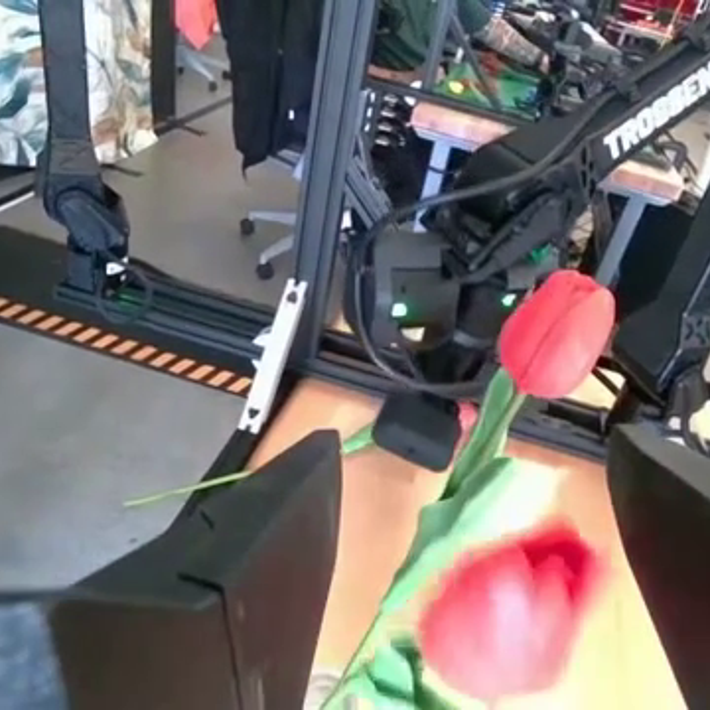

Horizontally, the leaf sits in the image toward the left.
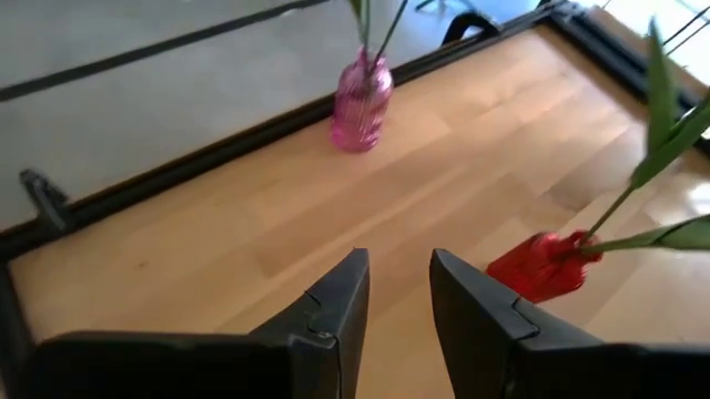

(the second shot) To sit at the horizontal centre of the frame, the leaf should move left.
